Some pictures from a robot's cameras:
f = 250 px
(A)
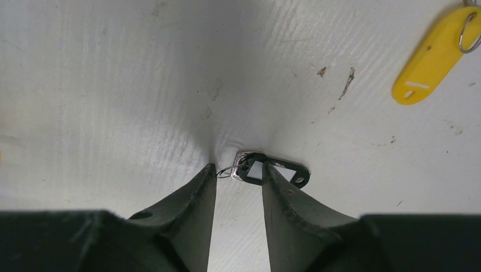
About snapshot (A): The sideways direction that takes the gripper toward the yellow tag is right.
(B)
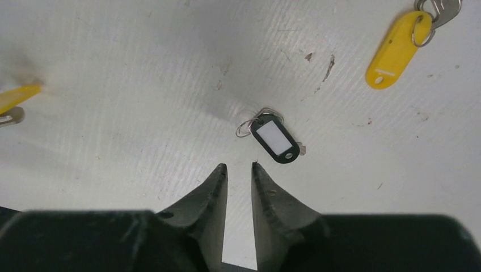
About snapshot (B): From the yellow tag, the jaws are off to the left as seen in the photo.
